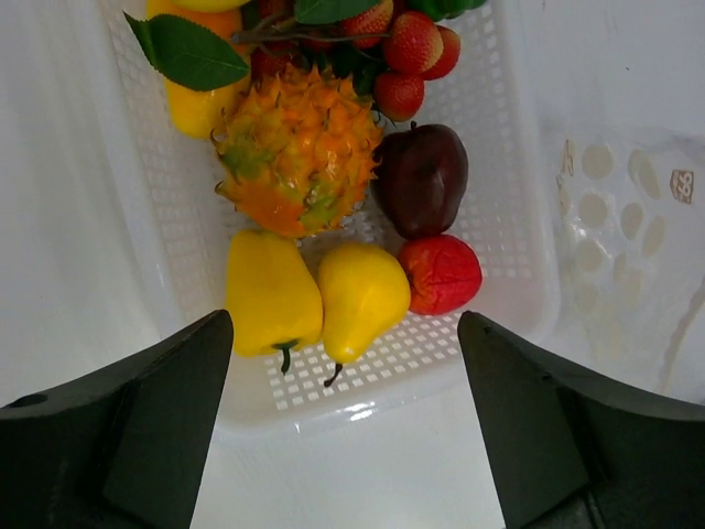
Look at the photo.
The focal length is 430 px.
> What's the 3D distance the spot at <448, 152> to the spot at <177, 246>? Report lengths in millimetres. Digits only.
196
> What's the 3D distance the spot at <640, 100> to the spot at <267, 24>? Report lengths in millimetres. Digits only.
425
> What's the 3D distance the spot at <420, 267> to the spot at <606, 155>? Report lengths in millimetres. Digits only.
279
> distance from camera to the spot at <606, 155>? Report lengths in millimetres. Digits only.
454
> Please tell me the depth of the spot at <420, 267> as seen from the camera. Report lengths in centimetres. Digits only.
32.7
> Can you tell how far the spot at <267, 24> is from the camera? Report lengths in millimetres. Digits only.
247
